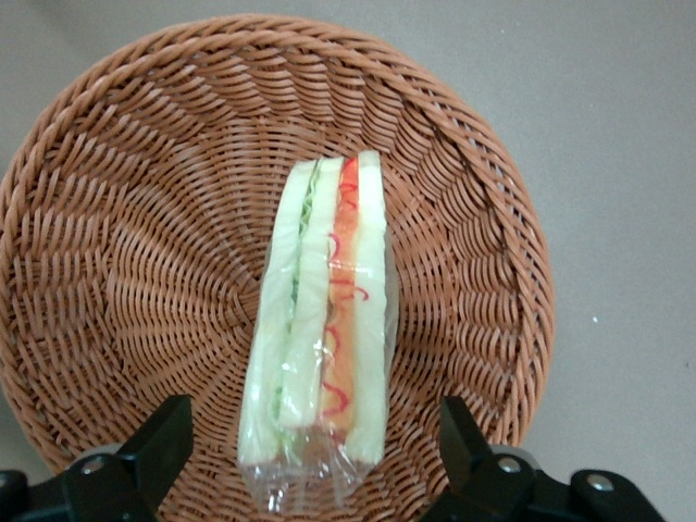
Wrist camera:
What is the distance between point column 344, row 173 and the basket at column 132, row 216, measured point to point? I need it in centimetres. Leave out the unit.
13.9

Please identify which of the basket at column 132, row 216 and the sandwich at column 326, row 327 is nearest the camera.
sandwich

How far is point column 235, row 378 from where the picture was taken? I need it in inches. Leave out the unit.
10.3

